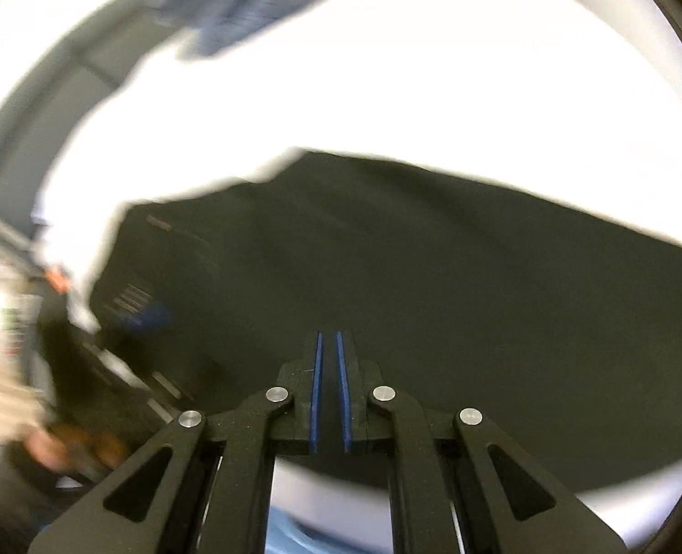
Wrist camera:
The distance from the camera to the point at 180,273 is 251 millimetres.
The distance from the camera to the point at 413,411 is 67 millimetres.
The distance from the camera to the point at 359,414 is 71 millimetres.
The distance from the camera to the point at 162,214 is 312 millimetres.
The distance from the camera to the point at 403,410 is 68 millimetres.
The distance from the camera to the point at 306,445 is 63 millimetres.
